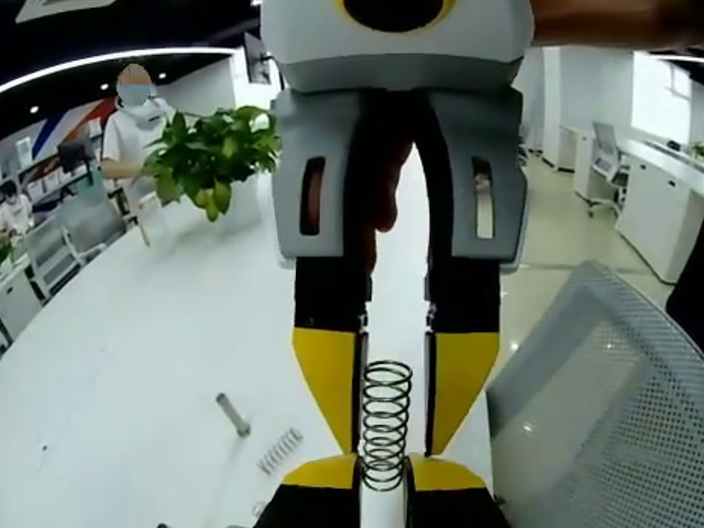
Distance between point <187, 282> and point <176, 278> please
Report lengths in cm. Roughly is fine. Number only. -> 5
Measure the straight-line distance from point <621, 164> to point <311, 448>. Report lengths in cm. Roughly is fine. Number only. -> 296
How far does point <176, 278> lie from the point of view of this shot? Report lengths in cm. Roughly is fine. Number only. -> 61
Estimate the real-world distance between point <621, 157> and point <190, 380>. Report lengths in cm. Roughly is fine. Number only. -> 310
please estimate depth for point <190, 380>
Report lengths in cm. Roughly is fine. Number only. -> 35
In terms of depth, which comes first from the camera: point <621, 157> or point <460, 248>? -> point <460, 248>
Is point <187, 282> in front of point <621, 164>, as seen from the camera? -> yes
